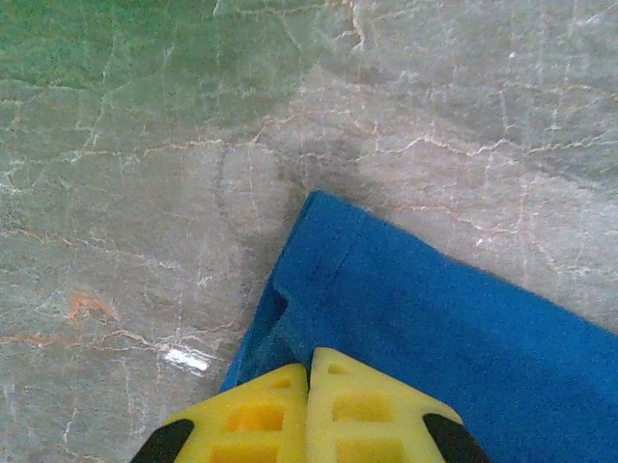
the spot at [513, 97] camera depth = 4.9 inches
3D dist the spot at [523, 168] to the spot at [449, 20] = 2.2 inches
estimated 3D distance, the spot at [249, 26] to the spot at [513, 97] = 3.6 inches
lens-to-spot at [416, 386] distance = 5.6 inches
